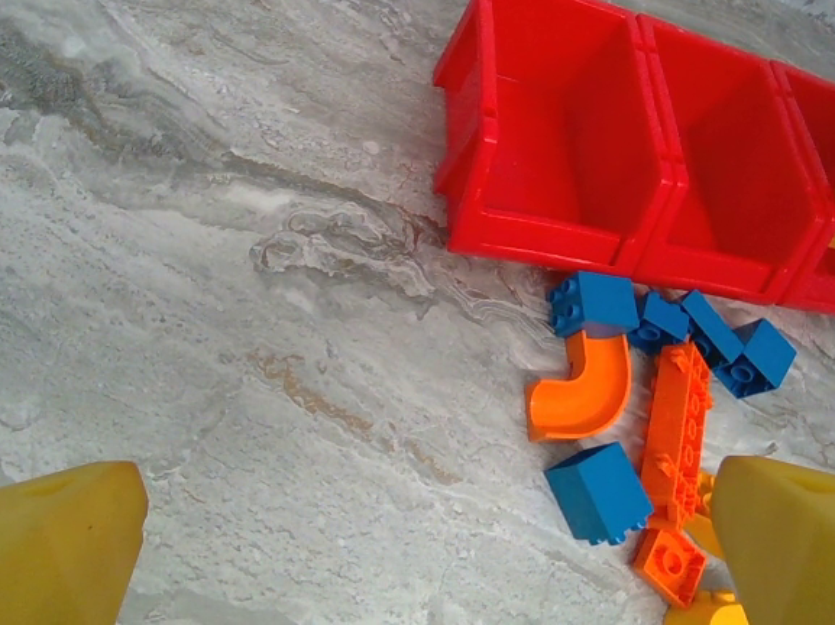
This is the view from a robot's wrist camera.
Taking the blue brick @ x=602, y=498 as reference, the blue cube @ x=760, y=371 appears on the right side in the photo.
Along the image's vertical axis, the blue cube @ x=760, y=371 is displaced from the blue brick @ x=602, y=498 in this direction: up.
